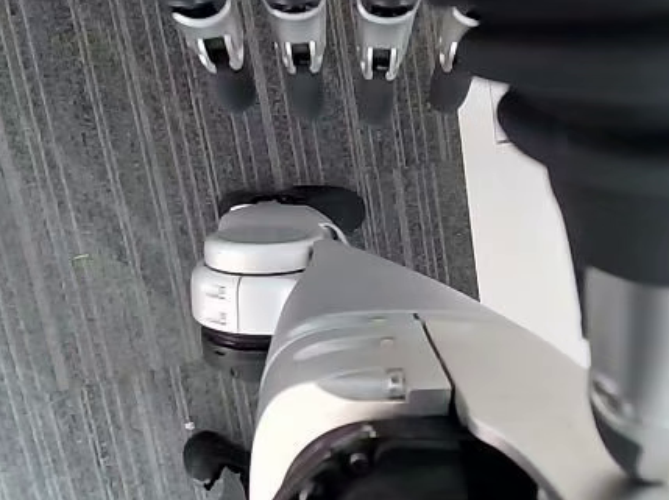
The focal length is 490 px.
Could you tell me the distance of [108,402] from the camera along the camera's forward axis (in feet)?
2.21

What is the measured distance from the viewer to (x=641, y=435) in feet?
0.23

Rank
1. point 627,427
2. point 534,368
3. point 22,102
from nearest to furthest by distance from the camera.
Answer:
point 627,427
point 534,368
point 22,102

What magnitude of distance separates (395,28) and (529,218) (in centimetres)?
48.4

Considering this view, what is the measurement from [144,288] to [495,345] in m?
0.61

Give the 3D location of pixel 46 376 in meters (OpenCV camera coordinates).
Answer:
(-0.363, 0.159, 0.661)

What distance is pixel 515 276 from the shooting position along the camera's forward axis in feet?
2.07

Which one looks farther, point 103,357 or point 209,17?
point 103,357

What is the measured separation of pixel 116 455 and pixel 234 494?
6.78 inches

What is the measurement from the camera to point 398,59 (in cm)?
16.9

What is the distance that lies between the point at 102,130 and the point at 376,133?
13.46 inches

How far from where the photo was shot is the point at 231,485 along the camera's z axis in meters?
0.65

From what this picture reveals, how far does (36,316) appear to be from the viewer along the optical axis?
64.8 centimetres

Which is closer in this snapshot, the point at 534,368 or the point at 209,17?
the point at 534,368

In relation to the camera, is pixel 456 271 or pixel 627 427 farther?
pixel 456 271

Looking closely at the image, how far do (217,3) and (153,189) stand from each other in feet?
1.75

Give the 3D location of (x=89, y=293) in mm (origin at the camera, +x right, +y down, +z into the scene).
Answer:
(-307, 54, 650)

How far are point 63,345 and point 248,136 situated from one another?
354 millimetres

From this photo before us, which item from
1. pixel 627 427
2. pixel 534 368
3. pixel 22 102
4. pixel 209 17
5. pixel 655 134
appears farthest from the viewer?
pixel 22 102

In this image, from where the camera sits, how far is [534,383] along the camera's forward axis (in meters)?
0.10

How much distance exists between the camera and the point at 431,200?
2.249 feet

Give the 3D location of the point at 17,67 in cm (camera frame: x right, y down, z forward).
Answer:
(-36.7, -21.4, 59.7)

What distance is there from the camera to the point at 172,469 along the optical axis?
69.9cm
